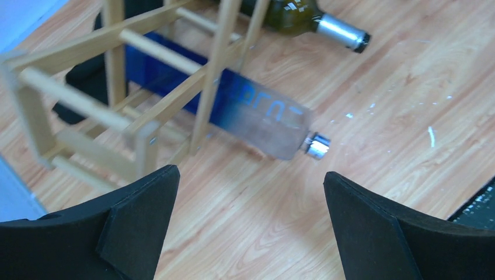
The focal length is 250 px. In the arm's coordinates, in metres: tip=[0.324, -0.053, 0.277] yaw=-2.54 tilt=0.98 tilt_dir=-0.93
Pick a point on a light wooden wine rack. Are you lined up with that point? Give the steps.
Light wooden wine rack: at (30, 69)
Where the gripper would land if lowered straight down: (262, 171)
Gap right in the picture ≈ -0.175 m
Gap up in the picture ≈ 0.076 m
Picture right, in the arm's axes = (cos(yaw), sin(yaw)) = (cos(-2.54), sin(-2.54)) = (-0.824, -0.566)
Picture up, in the arm's axes = (-sin(yaw), cos(yaw)) = (0.566, -0.824)
Move = gap right × picture right + gap up × picture up = -0.175 × (-0.824, -0.566) + 0.076 × (0.566, -0.824) = (0.187, 0.036) m
New position = tip + move = (0.324, -0.053) + (0.187, 0.036) = (0.511, -0.017) m
Length of the move = √(0.187² + 0.036²) = 0.190 m
Lined up (within 0.02 m)? 0.190 ≥ 0.02, so no
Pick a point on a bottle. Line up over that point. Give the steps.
Bottle: at (255, 113)
Where the gripper would land if lowered straight down: (262, 171)
Gap right in the picture ≈ -0.008 m
Gap up in the picture ≈ 0.073 m
Picture right, in the arm's axes = (cos(yaw), sin(yaw)) = (cos(-2.54), sin(-2.54)) = (-0.824, -0.566)
Picture up, in the arm's axes = (-sin(yaw), cos(yaw)) = (0.566, -0.824)
Move = gap right × picture right + gap up × picture up = -0.008 × (-0.824, -0.566) + 0.073 × (0.566, -0.824) = (0.048, -0.056) m
New position = tip + move = (0.324, -0.053) + (0.048, -0.056) = (0.372, -0.109) m
Length of the move = √(0.048² + (-0.056)²) = 0.074 m
Already lined up (within 0.02 m)? 0.074 ≥ 0.02, so no
